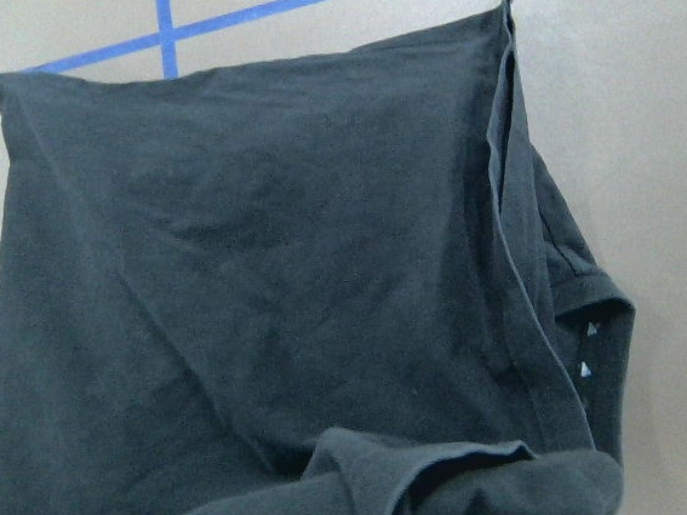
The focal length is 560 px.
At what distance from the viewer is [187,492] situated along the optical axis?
0.943ft

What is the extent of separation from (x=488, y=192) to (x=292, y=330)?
12.8 cm

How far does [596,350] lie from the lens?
0.281 meters

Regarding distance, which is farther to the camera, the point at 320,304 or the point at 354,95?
the point at 354,95

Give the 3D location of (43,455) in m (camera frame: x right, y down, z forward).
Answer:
(-0.165, 0.109, 0.309)

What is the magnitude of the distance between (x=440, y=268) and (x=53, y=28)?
0.321 m

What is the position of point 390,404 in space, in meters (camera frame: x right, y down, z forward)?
(0.023, 0.072, 0.278)

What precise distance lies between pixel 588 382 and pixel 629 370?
0.082ft

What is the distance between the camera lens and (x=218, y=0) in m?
0.376

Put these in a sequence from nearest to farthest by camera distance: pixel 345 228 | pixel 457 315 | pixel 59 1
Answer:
pixel 457 315 → pixel 345 228 → pixel 59 1

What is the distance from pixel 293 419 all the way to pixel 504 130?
19.5 cm

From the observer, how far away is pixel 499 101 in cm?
31.8

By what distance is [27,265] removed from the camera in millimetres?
337

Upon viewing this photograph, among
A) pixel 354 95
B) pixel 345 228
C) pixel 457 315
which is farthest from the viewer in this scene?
pixel 354 95

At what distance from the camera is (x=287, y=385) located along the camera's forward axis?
0.947 ft

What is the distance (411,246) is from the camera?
301 mm

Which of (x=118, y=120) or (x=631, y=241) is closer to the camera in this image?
(x=631, y=241)

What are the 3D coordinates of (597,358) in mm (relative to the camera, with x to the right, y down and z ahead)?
(127, 50, 281)

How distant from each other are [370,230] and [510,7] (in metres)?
0.165

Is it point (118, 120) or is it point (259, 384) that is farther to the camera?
point (118, 120)

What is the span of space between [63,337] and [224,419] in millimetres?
111

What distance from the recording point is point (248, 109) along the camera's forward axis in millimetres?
339

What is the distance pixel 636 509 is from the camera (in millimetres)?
271
